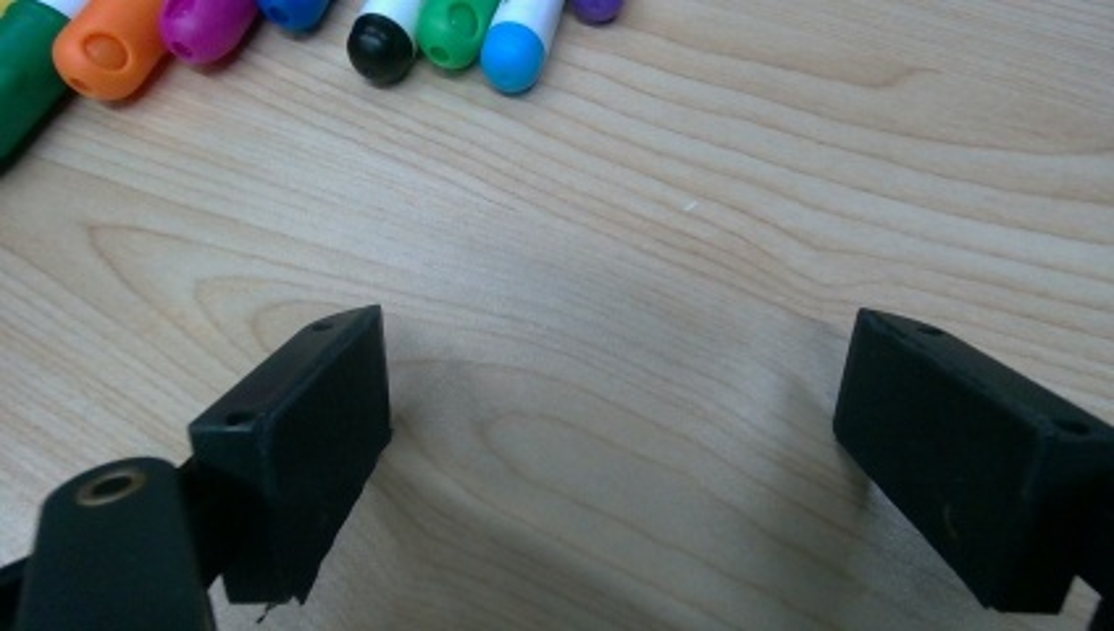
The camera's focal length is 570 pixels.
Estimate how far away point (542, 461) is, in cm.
10.0
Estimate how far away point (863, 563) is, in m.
0.09
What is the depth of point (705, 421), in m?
0.10
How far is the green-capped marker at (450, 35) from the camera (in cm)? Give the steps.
Physical size ≈ 1.5 cm
Edges: (419, 35), (484, 35)
Size in pixels = 484 - 419 = 65 px
Distance = focal length × physical size / size in pixels = 570 × 1.5 / 65 = 13.2 cm
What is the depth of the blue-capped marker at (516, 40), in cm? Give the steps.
Physical size ≈ 1.4 cm
Edges: (491, 32), (548, 51)
Size in pixels = √((548 - 491)² + (51 - 32)²) = 60 px
Distance = focal length × physical size / size in pixels = 570 × 1.4 / 60 = 13.3 cm
